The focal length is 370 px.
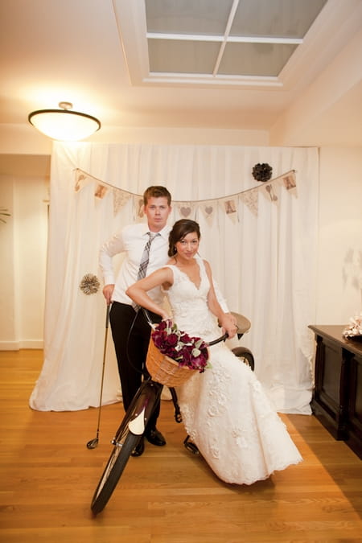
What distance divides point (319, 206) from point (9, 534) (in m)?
3.04

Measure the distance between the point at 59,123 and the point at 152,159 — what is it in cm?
80

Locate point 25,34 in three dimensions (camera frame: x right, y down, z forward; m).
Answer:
(-0.86, -1.30, 2.04)

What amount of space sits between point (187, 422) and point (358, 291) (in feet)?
6.22

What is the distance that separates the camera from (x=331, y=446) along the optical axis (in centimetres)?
258

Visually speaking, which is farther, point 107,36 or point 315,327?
point 315,327

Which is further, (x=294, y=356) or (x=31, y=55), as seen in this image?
(x=294, y=356)

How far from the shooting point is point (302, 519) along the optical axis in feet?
6.15

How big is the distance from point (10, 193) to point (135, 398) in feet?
11.9

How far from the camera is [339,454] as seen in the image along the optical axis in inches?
97.5

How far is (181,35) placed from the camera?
83.2 inches

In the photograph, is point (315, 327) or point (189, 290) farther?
point (315, 327)

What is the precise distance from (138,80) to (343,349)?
2336 mm

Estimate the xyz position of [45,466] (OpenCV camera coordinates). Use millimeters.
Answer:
(-831, 1193, 2279)

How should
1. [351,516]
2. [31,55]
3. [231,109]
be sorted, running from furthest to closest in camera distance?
1. [231,109]
2. [31,55]
3. [351,516]

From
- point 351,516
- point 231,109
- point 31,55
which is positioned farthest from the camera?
point 231,109

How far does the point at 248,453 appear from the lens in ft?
6.54

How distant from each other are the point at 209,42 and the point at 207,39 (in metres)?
0.03

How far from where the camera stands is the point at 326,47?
212cm

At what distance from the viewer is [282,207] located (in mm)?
3160

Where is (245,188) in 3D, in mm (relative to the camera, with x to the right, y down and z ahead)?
(559, -716, 3213)

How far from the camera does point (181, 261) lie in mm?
2291

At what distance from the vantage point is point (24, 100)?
2945mm
